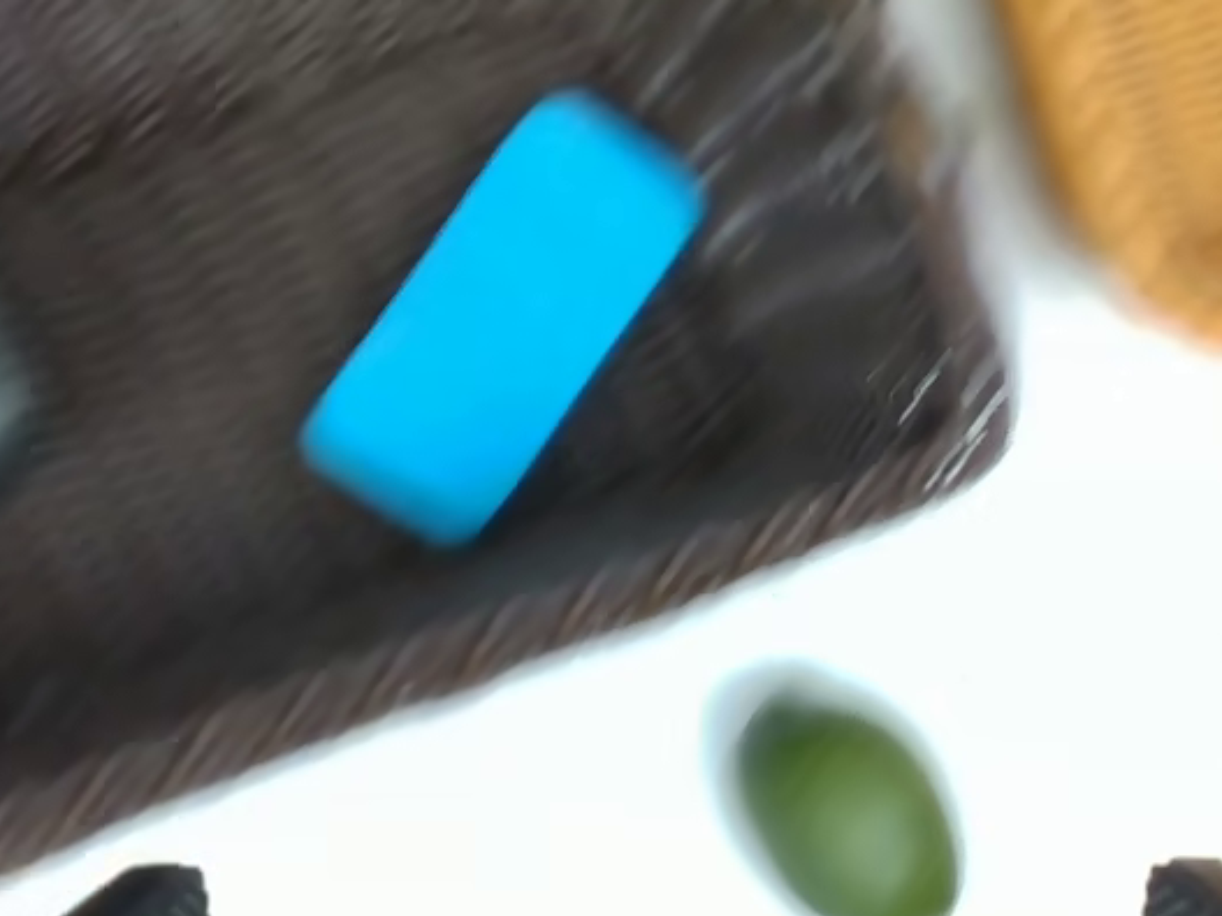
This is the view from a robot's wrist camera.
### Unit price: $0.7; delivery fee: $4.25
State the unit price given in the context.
The unit price is $0.7.

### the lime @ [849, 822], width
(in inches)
1.9 in

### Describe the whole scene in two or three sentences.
A bright blue rectangular block sits on a dark brown, woven-looking surface with a rounded corner. Around it is a bright white surface, with a rounded green object near the bottom and part of an orange, ridged object at the top right. Dark tips, likely the gripper's, show at the bottom corners.

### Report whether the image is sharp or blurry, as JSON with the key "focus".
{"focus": "blurry"}

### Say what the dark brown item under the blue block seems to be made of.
It seems to be made of a dark brown woven material, such as wicker.

